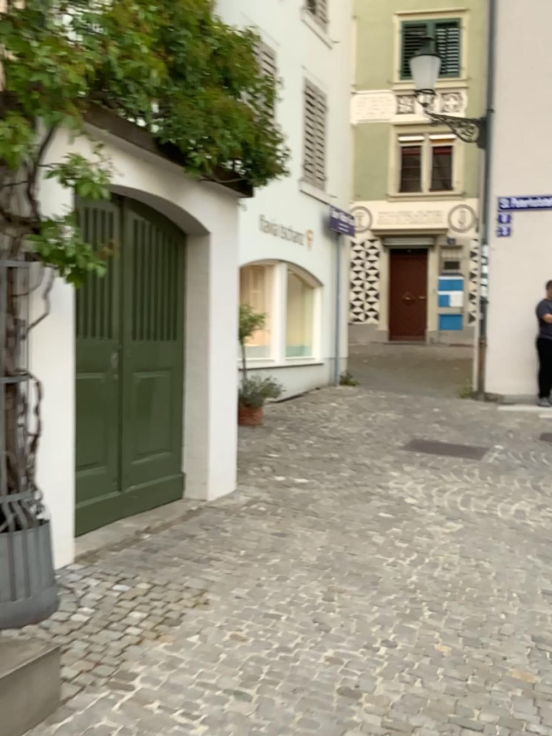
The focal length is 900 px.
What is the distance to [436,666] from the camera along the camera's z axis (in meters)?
3.59

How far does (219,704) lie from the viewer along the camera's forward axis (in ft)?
10.2

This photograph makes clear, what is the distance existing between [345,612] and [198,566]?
883 millimetres

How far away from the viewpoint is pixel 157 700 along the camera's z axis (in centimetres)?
312

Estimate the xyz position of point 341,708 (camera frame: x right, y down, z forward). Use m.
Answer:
(0.23, 1.22, 3.16)

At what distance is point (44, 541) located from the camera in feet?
12.9

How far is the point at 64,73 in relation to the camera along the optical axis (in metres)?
3.67

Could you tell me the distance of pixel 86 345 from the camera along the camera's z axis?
15.3ft

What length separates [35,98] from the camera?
365 centimetres

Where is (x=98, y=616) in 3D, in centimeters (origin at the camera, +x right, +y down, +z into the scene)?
(-76, 106, 382)

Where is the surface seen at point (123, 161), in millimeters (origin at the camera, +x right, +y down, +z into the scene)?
(-809, -1097, 4842)

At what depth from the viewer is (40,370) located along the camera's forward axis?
166 inches

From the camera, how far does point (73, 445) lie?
445 cm
